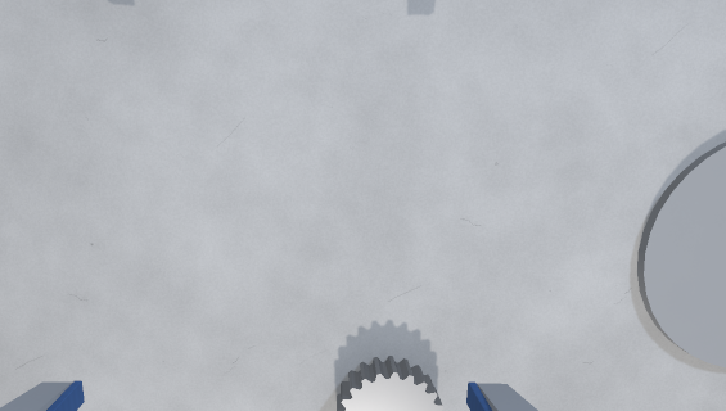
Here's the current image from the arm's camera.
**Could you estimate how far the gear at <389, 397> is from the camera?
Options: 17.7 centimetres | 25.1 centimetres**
17.7 centimetres

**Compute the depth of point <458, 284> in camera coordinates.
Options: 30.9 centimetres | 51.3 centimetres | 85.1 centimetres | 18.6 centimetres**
18.6 centimetres

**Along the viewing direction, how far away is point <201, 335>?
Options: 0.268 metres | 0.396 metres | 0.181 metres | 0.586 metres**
0.181 metres

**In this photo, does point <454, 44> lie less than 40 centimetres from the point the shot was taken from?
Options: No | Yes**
Yes

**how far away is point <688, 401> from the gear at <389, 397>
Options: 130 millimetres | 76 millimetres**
130 millimetres

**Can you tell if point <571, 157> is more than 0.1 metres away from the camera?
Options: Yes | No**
Yes

